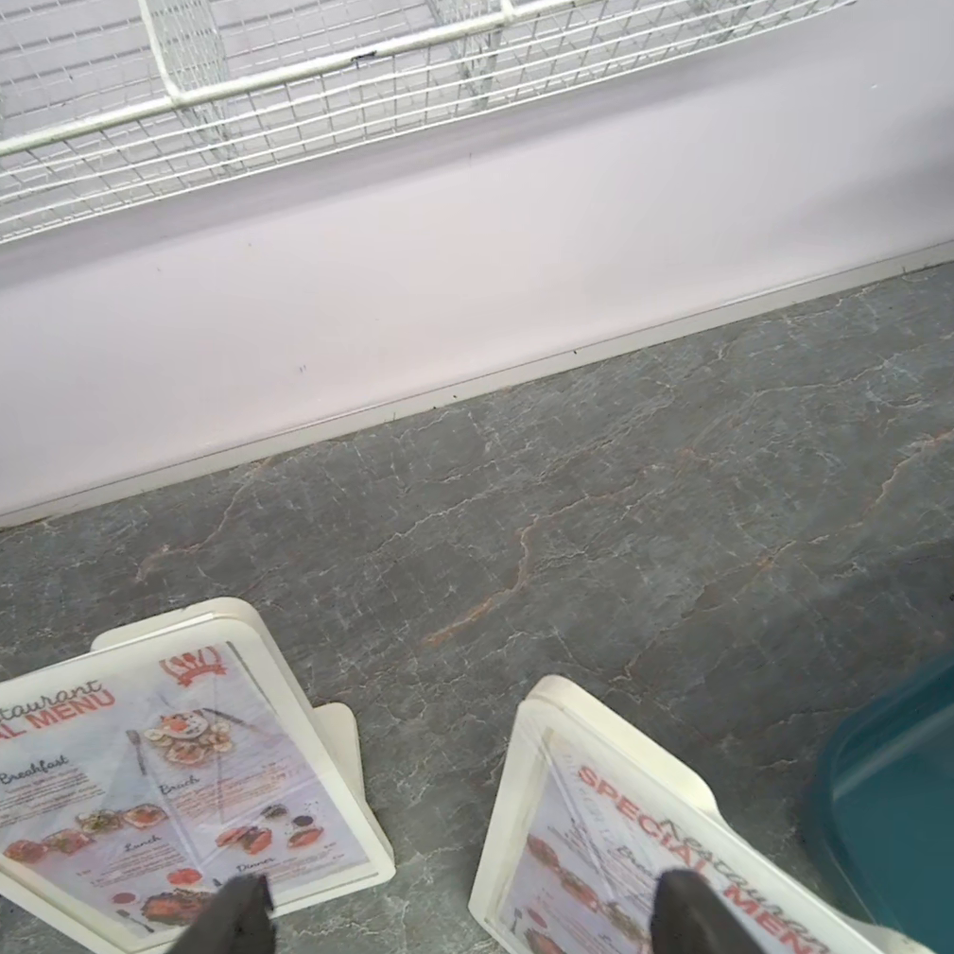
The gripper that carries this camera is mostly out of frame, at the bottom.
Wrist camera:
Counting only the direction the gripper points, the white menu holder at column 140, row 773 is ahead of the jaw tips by 13.6 centimeters.
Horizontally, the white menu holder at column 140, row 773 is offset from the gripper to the left.
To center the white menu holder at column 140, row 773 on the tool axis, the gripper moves 12.8 centimeters left and 11.0 centimeters down.
